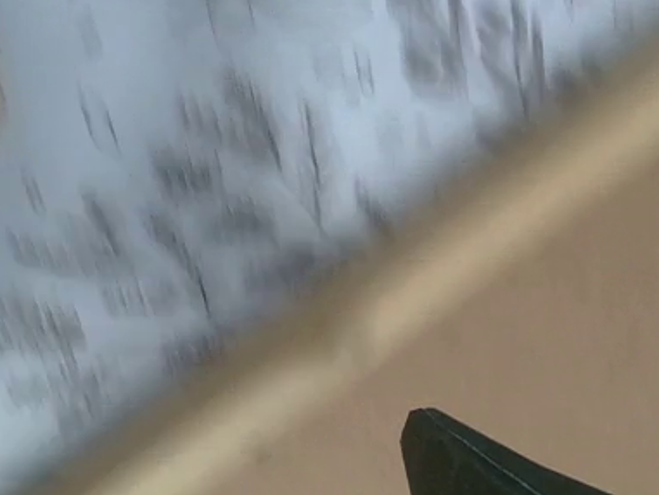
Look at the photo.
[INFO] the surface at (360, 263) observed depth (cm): 17.4
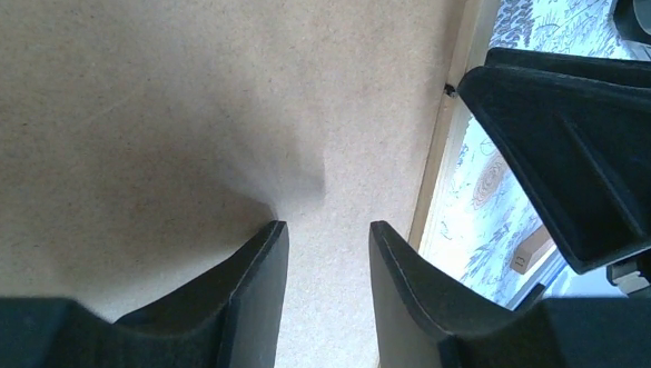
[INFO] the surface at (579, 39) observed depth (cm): 29.1
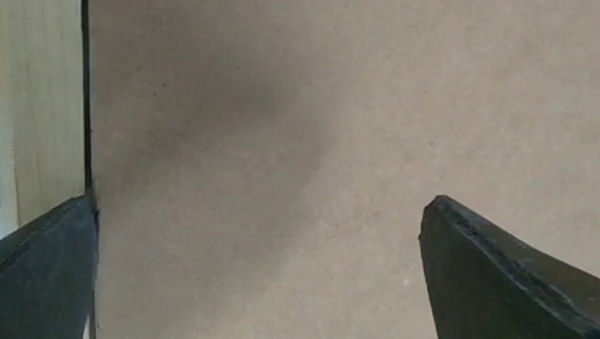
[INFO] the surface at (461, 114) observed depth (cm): 22.2
